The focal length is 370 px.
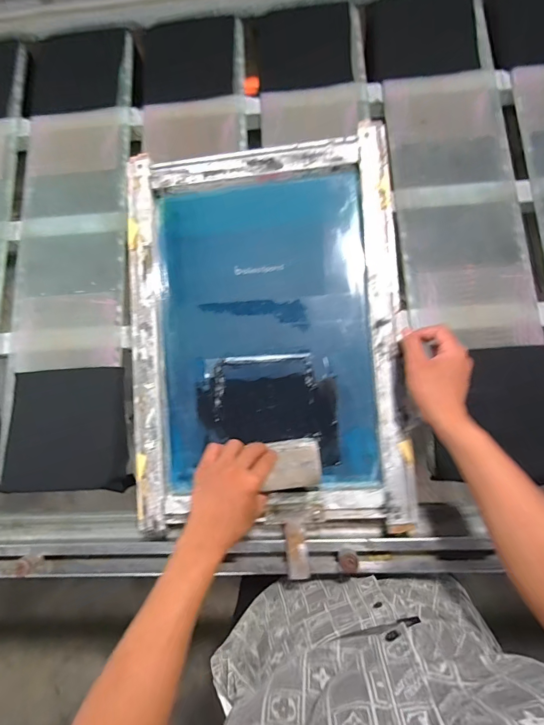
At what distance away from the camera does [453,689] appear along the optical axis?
26.9 cm

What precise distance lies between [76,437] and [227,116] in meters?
0.621

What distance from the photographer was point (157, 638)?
1.119ft

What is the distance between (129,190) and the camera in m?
0.568

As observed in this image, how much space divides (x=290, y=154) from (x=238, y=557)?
1.915 ft

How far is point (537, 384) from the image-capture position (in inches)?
22.39

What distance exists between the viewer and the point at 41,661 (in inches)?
45.45

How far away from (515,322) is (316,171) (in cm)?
37.4

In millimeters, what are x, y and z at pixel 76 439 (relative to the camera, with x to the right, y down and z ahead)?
(-314, 125, 602)

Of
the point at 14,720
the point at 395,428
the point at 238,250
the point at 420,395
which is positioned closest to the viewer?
the point at 420,395

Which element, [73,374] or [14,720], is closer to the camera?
[73,374]

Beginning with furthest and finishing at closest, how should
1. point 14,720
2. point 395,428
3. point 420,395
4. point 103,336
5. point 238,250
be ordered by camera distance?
point 14,720 → point 103,336 → point 238,250 → point 395,428 → point 420,395

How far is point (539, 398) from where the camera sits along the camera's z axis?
1.863 ft

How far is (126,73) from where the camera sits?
2.329 ft

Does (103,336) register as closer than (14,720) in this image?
Yes

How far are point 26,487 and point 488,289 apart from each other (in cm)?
78.1

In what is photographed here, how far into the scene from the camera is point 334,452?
544mm

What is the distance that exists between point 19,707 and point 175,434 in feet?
4.069

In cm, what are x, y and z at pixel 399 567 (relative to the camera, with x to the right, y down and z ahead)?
(17.6, 28.4, 51.8)

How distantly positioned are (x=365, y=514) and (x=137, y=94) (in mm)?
840

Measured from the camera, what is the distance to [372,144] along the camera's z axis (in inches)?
20.60

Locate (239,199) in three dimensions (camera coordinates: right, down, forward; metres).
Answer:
(-0.048, -0.243, 0.556)

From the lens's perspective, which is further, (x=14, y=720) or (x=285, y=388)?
(x=14, y=720)
